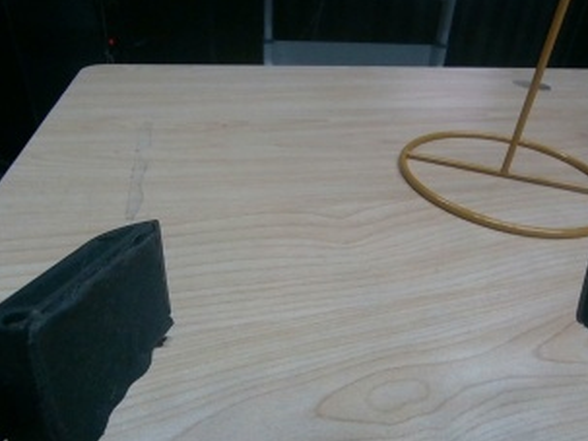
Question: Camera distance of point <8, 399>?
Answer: Point <8, 399> sits about 5.8 centimetres away.

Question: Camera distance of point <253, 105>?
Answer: Point <253, 105> sits about 42.1 centimetres away.

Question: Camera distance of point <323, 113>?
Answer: Point <323, 113> sits about 40.8 centimetres away.

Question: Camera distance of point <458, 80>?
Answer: Point <458, 80> sits about 54.0 centimetres away.

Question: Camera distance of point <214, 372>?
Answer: Point <214, 372> sits about 16.5 centimetres away.

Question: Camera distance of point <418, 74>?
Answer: Point <418, 74> sits about 55.5 centimetres away.

